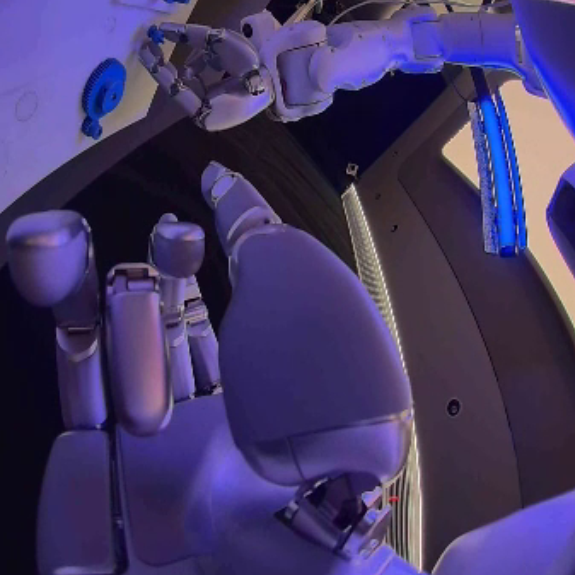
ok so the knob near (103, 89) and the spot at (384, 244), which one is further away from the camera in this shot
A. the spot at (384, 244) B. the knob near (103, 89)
A.
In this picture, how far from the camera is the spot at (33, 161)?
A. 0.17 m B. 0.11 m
B.
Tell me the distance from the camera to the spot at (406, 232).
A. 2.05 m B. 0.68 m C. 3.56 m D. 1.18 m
A.
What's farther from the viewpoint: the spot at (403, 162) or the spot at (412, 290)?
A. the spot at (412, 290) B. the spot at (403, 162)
B.
